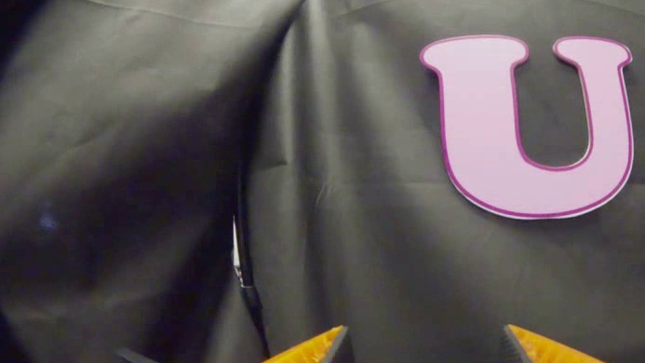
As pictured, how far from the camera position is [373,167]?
410 millimetres

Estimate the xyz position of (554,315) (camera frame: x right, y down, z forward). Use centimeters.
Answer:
(28.8, 20.4, 27.4)

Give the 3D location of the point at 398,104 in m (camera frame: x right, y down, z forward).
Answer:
(0.100, -0.125, 0.407)

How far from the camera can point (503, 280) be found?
1.033 feet

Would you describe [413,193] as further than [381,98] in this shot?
No

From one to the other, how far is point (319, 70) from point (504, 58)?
0.276 metres

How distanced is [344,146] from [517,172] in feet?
0.780

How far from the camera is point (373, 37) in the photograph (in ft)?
1.459

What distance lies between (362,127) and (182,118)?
9.62 inches

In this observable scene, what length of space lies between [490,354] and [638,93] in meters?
0.491

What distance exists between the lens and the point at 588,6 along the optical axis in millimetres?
275

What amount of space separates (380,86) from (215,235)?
32.4 centimetres

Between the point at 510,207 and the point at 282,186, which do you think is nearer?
the point at 510,207

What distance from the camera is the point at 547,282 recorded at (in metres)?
0.286

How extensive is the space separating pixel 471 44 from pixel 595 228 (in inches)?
13.45

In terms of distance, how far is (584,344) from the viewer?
0.791 feet

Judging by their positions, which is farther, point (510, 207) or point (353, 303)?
point (353, 303)

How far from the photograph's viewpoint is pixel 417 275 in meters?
0.367

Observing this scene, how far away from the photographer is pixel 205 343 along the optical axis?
12.19 inches

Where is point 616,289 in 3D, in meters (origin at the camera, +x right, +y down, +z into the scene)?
(0.372, 0.162, 0.234)

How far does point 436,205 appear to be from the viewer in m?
0.367
